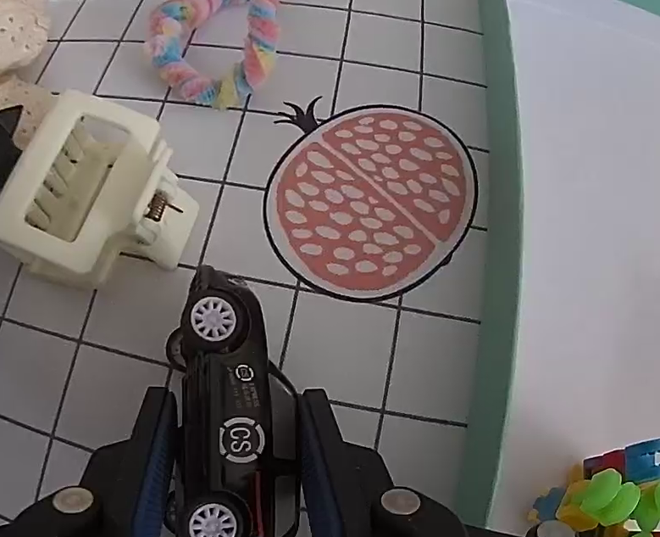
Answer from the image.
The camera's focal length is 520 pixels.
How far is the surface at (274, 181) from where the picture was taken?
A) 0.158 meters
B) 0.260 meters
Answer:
A
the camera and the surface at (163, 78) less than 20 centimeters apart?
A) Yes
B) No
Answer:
A
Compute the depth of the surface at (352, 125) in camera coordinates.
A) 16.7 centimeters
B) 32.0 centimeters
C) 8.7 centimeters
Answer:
A
